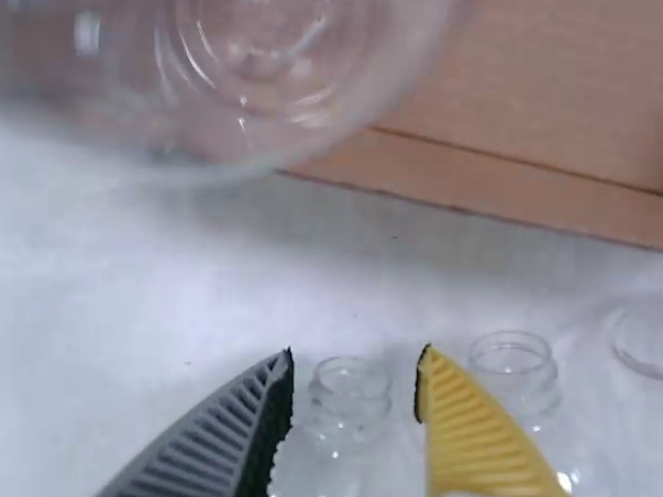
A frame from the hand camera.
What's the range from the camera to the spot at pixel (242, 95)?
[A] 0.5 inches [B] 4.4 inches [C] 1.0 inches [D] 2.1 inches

[B] 4.4 inches

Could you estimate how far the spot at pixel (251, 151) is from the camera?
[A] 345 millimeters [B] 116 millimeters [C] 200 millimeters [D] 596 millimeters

[B] 116 millimeters

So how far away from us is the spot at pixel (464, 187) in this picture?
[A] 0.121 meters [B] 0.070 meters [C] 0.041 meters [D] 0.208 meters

[A] 0.121 meters

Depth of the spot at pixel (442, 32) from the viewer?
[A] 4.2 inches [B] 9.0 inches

[A] 4.2 inches

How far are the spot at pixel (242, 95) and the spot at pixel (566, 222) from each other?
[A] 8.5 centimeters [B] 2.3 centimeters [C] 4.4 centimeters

[A] 8.5 centimeters

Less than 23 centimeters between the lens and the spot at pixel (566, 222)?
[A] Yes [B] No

[A] Yes

